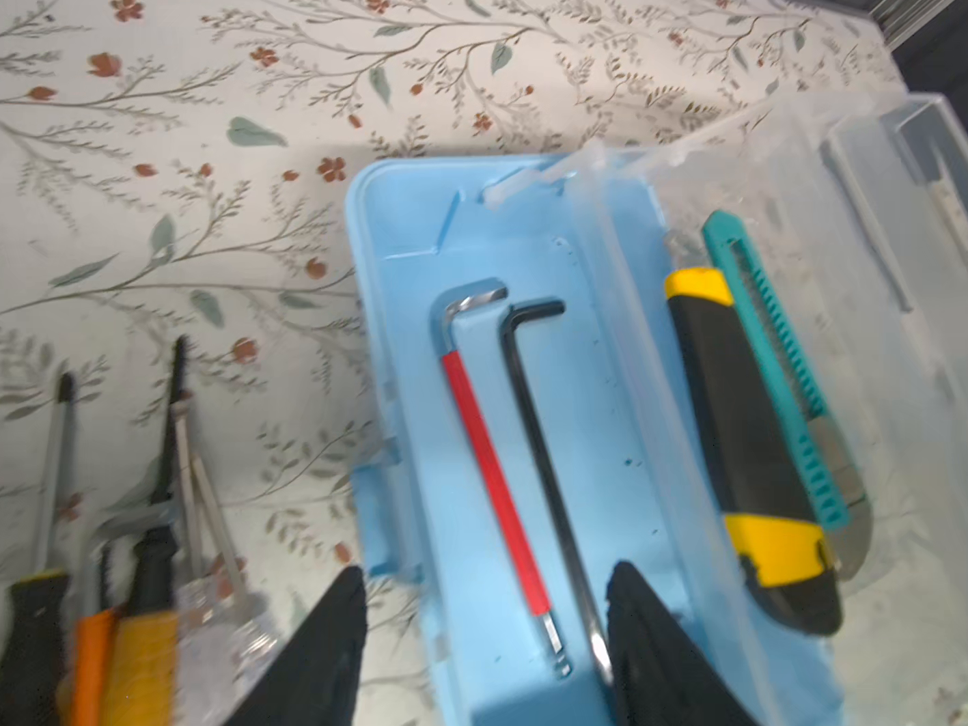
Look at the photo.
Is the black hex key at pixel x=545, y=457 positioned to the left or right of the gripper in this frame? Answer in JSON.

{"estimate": "right"}

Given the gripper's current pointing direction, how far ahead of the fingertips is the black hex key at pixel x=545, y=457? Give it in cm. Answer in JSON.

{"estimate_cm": 13.0}

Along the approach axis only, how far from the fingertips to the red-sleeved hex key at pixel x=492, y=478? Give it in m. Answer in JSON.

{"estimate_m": 0.114}

